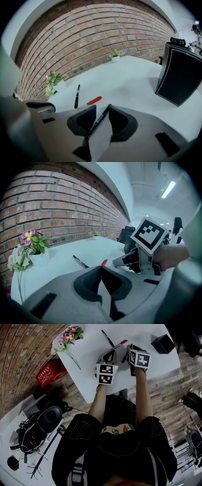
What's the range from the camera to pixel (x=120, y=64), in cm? Maybe 28.7 centimetres.
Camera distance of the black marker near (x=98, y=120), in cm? It's about 9.8 centimetres away.
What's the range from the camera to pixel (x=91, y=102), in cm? The camera is 14.1 centimetres from pixel (x=91, y=102).
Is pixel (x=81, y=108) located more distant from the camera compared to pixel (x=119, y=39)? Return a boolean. false
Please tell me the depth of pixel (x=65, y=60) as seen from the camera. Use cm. I'd estimate 32.7 centimetres.
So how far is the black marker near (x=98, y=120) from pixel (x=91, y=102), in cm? roughly 5.5 centimetres
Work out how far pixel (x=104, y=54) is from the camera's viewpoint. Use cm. Pixel (x=104, y=54) sits about 37.0 centimetres away.
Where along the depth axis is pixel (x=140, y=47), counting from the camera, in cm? About 37.5 centimetres.
